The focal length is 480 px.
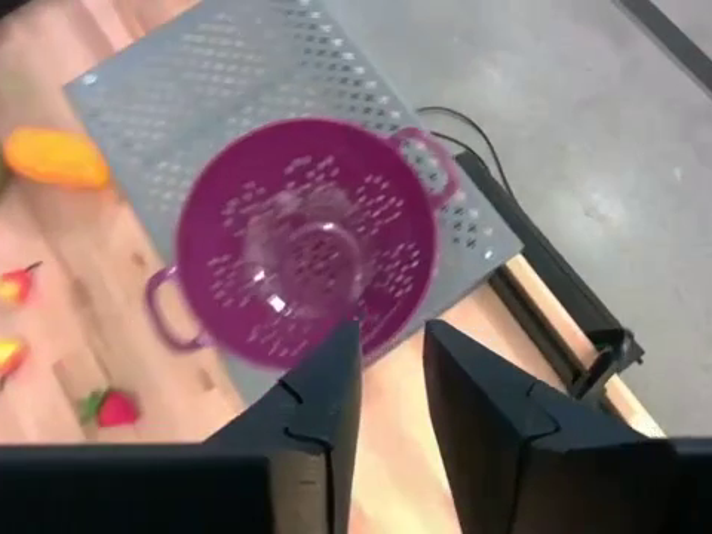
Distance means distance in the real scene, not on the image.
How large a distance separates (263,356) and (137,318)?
27.8cm

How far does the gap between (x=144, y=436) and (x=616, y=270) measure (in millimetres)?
1265

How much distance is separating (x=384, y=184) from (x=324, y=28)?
165 millimetres

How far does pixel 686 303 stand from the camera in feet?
4.215

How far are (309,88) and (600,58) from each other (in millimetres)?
1437

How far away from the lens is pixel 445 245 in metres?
0.342

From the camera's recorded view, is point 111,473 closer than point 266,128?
Yes

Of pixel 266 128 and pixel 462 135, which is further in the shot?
pixel 462 135

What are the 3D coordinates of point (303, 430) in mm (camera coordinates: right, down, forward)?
(-7, 21, 61)

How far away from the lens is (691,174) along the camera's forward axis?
1.359 m

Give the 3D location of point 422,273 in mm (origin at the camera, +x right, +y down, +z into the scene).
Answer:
(38, 4, 278)

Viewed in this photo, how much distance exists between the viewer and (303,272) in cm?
31.2

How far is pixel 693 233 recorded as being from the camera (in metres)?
1.323

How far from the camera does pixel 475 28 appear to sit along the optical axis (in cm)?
152.5

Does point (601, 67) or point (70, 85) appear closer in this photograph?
point (70, 85)

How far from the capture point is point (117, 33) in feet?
1.848

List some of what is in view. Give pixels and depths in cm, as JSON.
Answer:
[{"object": "colander", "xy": [307, 258], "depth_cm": 31.5}]

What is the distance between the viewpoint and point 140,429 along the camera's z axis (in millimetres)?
458
